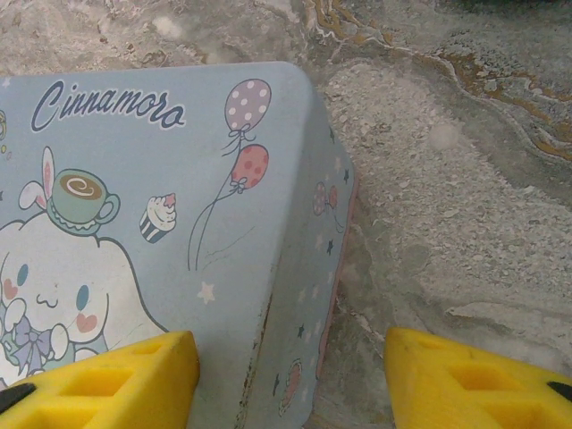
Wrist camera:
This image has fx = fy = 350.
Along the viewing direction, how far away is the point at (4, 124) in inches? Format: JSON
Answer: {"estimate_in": 6}
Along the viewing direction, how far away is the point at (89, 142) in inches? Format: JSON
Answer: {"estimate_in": 5}
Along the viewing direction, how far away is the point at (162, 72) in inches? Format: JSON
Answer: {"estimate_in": 5}
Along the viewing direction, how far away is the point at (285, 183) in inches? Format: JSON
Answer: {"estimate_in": 4}
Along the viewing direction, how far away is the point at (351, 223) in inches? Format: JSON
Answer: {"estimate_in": 6}
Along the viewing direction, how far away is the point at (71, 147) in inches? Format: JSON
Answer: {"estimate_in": 5}
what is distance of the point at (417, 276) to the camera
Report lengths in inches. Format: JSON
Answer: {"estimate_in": 6}
